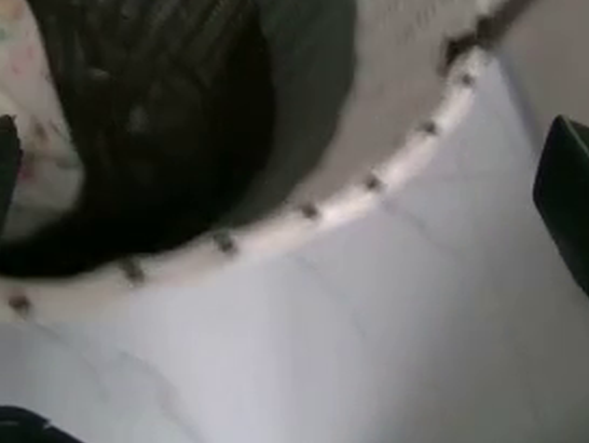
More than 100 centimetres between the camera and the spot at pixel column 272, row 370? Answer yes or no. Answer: no
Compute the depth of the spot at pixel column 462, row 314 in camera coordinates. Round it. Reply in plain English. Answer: The camera is 95 centimetres from the spot at pixel column 462, row 314.
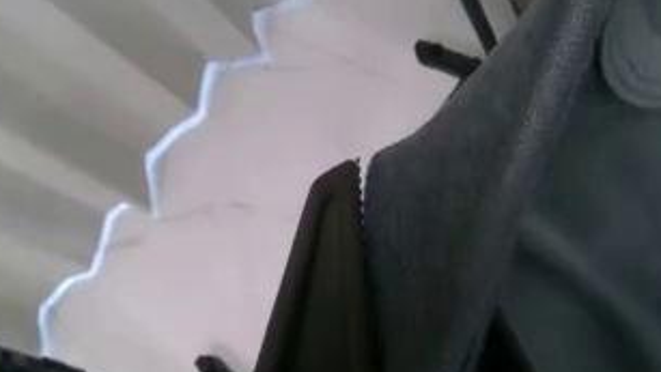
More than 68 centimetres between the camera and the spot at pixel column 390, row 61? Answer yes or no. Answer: yes
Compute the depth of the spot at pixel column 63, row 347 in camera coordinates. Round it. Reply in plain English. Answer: The camera is 147 centimetres from the spot at pixel column 63, row 347.
